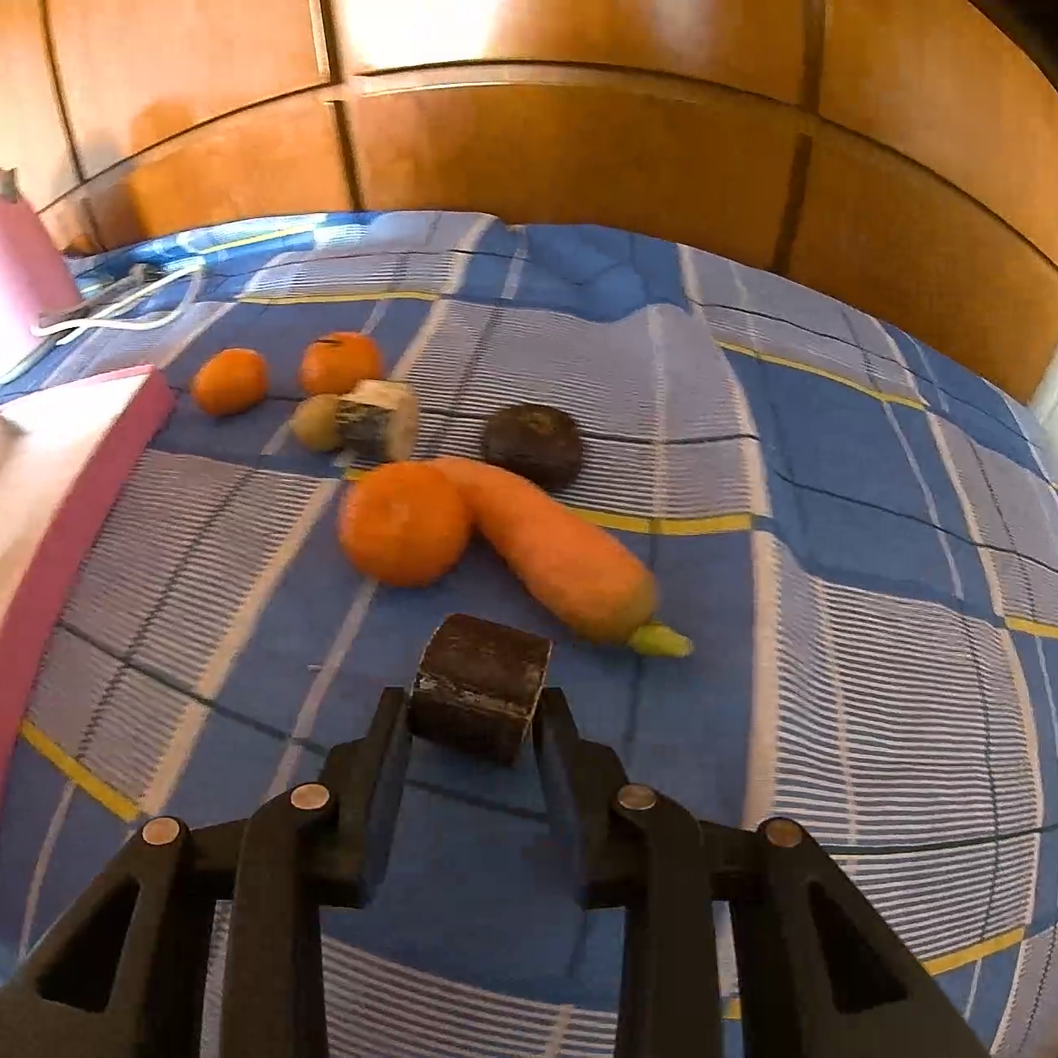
Q1. In this wrist-camera image, is the green fruit at pixel (317,422) farther from the camera than the dark brown cut chunk or closer to it? Format: JSON
A1. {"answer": "farther"}

Q2. With the green fruit at pixel (317,422) as reference, answer right or left: where is the carrot in the image? Format: JSON
A2. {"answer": "right"}

Q3. Which way must the dark round fruit at pixel (533,447) move to reach the green fruit at pixel (317,422), left or right? Format: JSON
A3. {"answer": "left"}

